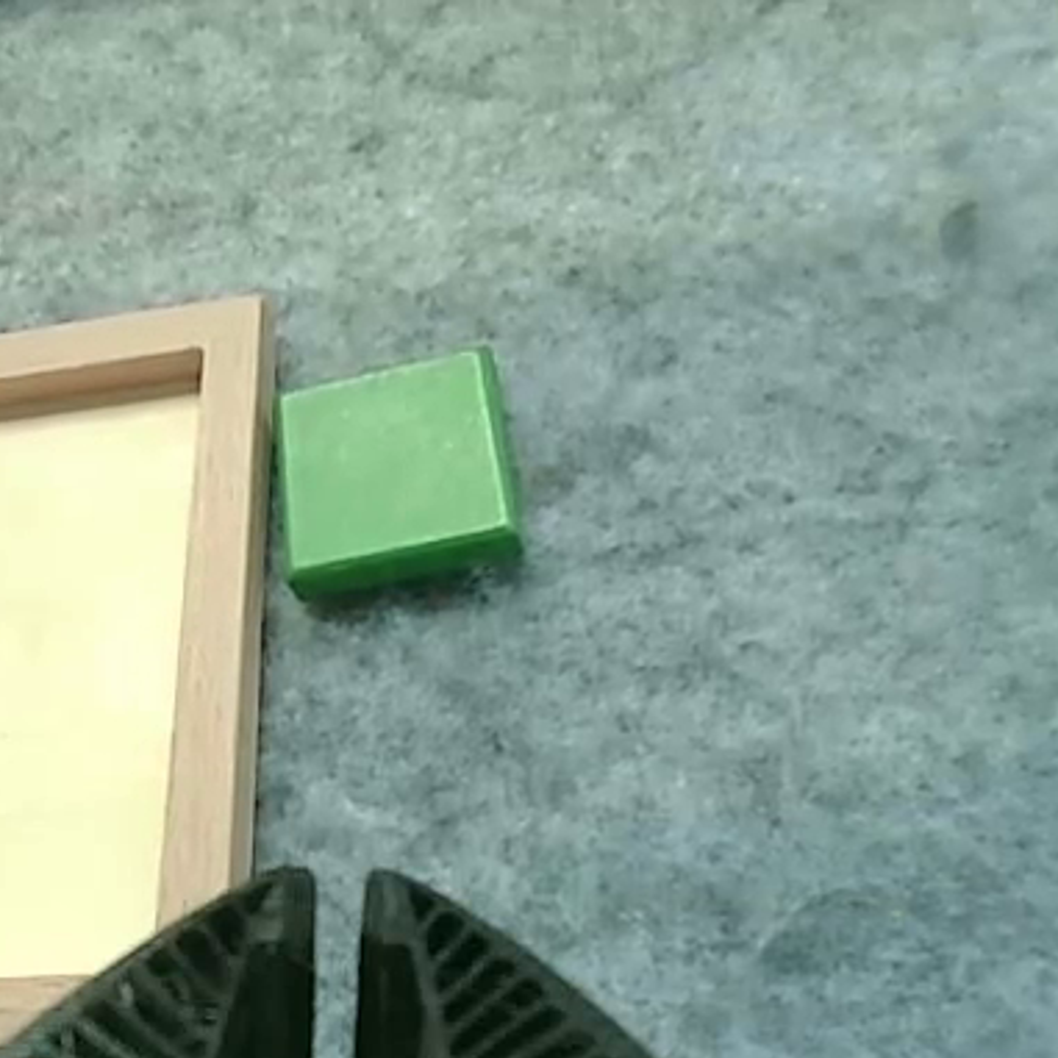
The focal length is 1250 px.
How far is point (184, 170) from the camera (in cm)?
23.7
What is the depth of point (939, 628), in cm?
16.7
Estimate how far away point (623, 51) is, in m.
0.22
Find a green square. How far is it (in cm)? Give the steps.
Pixel: (395, 456)
Endpoints: (285, 497), (505, 451)
Apparent size = √((505 − 285)² + (497 − 451)²) = 225 px
Physical size ≈ 3.4 cm
Depth = focal length × physical size / apparent size = 1250 × 3.4 / 225 = 18.9 cm
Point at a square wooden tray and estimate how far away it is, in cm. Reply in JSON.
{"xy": [23, 515], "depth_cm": 20.9}
